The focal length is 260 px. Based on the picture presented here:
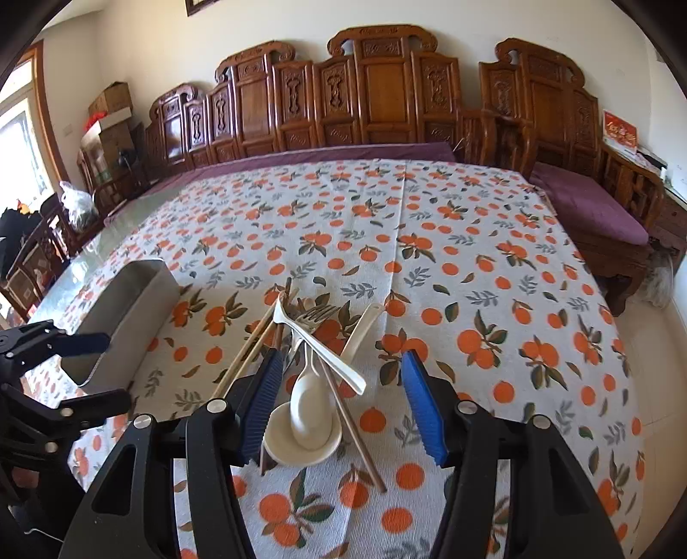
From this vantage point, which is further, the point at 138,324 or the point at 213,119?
the point at 213,119

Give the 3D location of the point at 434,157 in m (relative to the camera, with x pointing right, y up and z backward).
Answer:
(0.361, 0.517, -0.893)

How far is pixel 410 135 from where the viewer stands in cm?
105.0

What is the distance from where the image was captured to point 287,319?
23.8 centimetres

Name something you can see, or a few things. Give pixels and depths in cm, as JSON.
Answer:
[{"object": "worktop", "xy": [472, 241], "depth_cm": 32.8}]

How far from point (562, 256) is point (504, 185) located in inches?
9.65

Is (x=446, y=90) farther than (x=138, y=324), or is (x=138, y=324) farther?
(x=446, y=90)

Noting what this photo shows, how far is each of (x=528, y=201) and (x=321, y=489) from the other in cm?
55.6

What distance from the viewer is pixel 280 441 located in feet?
0.54

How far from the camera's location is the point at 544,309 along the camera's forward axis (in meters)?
0.23

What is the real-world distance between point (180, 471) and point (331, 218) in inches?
15.44

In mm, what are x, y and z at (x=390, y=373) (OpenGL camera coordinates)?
(41, -71, -215)

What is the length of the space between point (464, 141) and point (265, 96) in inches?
40.80

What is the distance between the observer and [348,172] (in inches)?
21.96

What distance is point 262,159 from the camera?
118.2 centimetres

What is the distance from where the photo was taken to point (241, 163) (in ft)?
4.01

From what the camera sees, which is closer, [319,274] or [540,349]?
[540,349]

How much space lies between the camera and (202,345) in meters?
0.26
